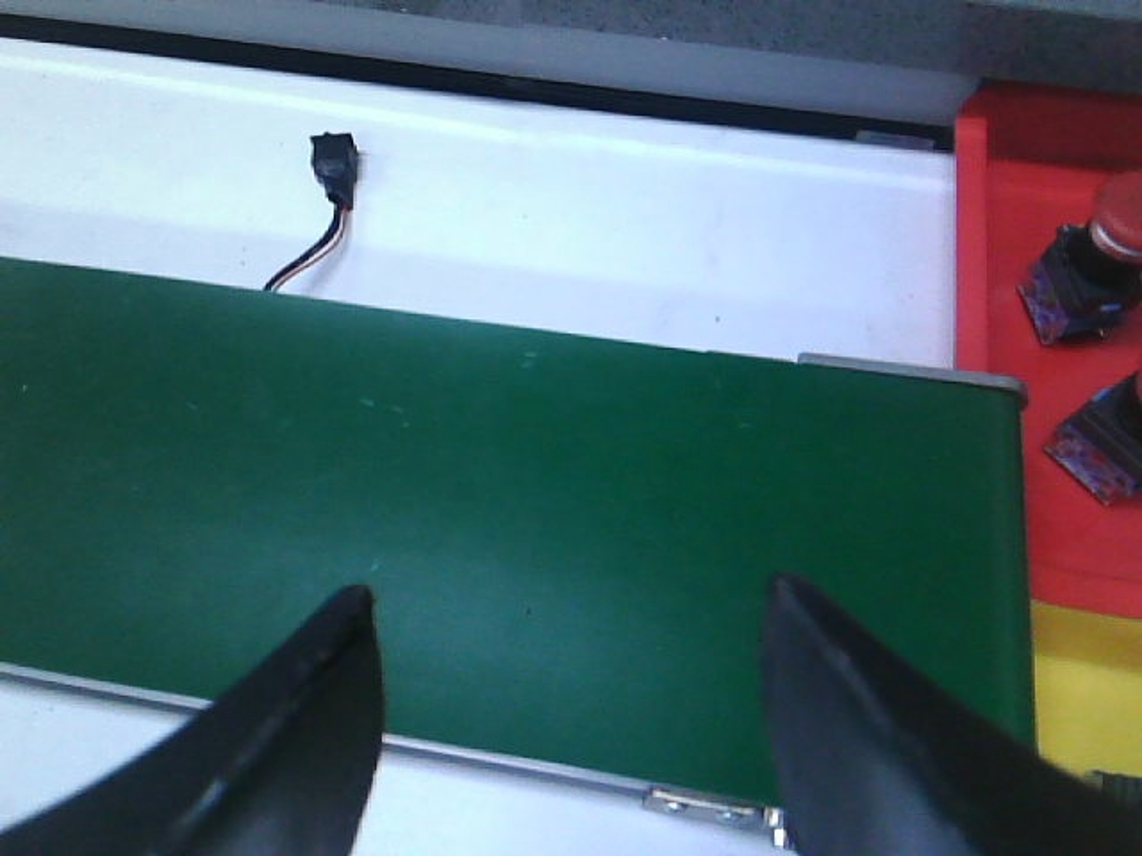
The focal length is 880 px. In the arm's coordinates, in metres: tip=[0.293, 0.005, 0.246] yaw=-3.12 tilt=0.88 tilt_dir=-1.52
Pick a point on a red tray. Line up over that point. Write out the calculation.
Red tray: at (1037, 147)
Going straight down, the gripper lands at: (614, 818)
Error right in the picture ≈ 0.212 m
Error up in the picture ≈ 0.284 m
Picture right, in the arm's axes = (cos(yaw), sin(yaw)) = (cos(-3.12), sin(-3.12)) = (-1.000, -0.022)
Picture up, in the arm's axes = (-sin(yaw), cos(yaw)) = (0.022, -1.000)
Move = error right × picture right + error up × picture up = 0.212 × (-1.000, -0.022) + 0.284 × (0.022, -1.000) = (-0.206, -0.289) m
Target = tip + move = (0.293, 0.005) + (-0.206, -0.289) = (0.087, -0.284) m
Distance to move = √((-0.206)² + (-0.289)²) = 0.355 m
Lined up already (within 0.02 m)? 0.355 ≥ 0.02, so no
